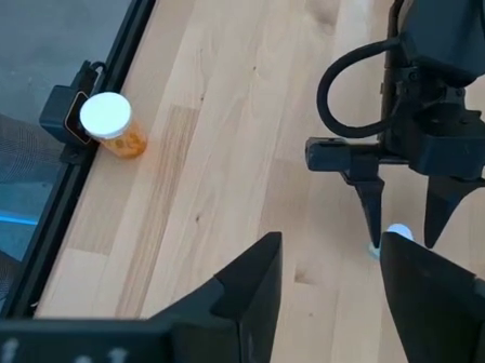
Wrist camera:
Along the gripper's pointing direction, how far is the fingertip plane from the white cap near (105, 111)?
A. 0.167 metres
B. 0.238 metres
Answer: B.
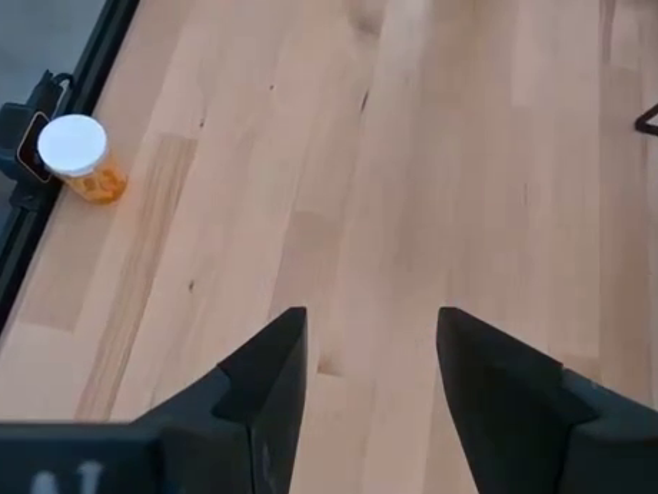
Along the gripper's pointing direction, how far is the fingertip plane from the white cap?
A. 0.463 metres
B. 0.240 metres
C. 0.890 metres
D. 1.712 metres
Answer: B.
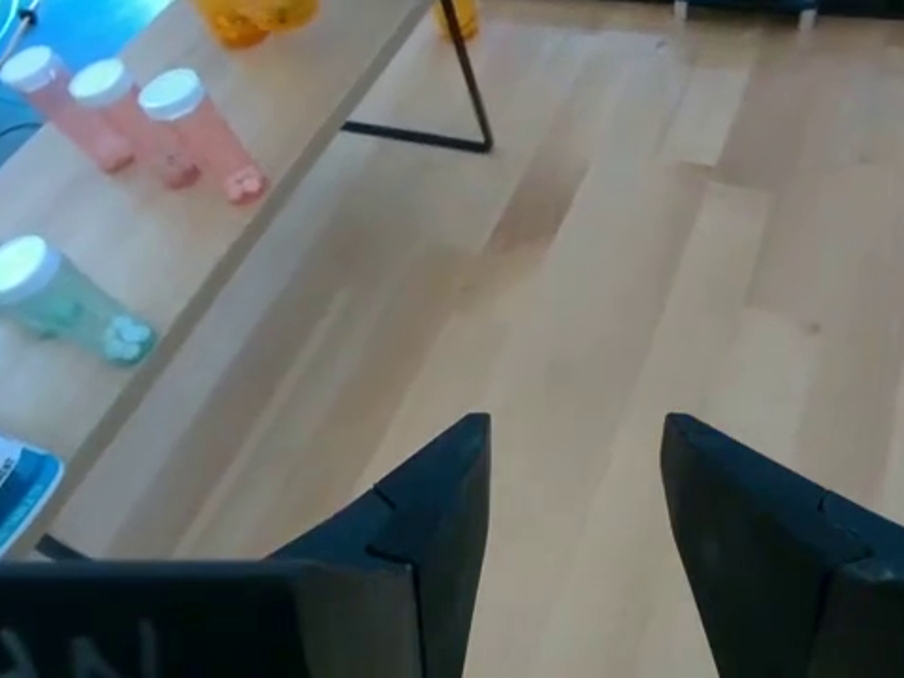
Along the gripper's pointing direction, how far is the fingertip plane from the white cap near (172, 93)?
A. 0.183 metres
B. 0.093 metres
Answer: A.
